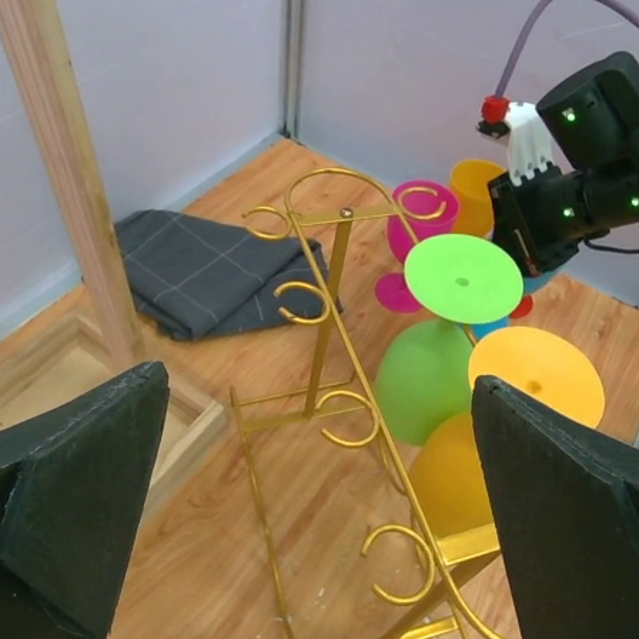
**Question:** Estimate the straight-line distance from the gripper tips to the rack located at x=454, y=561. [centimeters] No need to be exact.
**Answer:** Approximately 15 cm

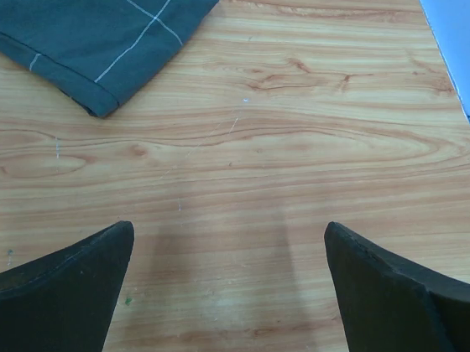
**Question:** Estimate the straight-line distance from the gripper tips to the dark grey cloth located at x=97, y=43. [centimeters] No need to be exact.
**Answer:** Approximately 15 cm

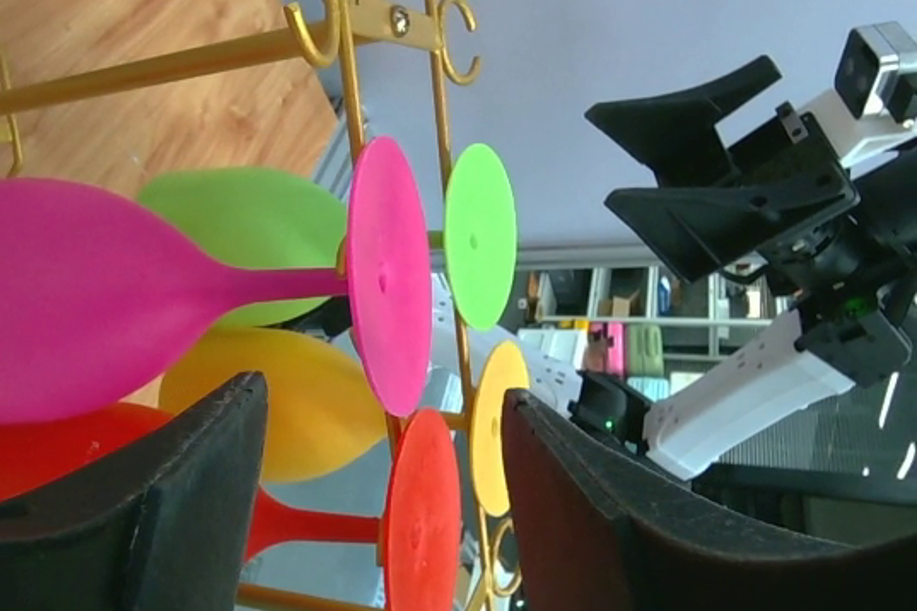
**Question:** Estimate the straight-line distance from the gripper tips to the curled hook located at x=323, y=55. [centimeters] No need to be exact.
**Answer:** Approximately 8 cm

